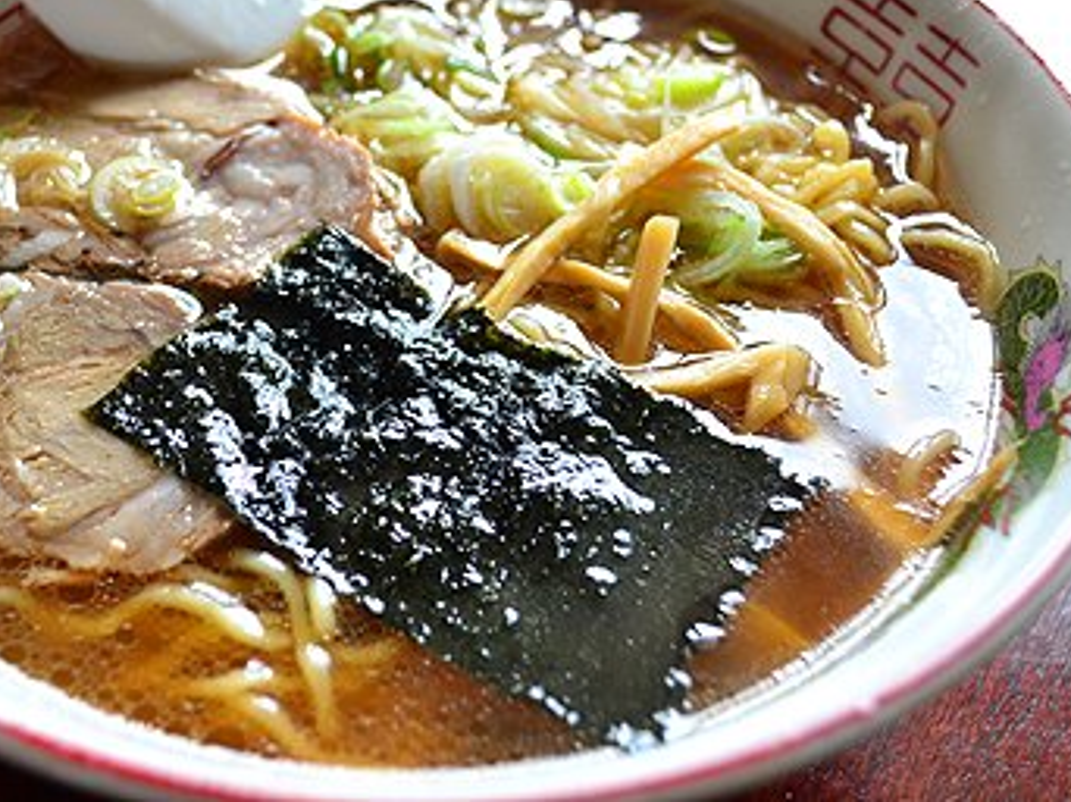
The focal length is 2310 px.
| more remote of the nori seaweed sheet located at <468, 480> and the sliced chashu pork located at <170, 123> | The sliced chashu pork. |
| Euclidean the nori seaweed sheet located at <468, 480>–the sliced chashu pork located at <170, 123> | 84 mm. |
